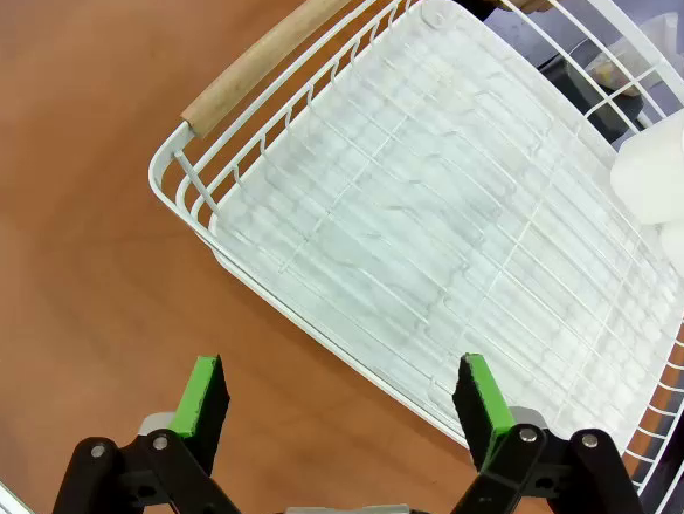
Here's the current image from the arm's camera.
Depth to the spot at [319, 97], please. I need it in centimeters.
30.8

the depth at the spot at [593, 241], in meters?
0.334

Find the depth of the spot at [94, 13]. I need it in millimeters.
289

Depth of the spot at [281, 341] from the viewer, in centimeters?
28.8

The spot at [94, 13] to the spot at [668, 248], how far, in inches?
23.3

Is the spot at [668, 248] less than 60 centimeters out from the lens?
yep

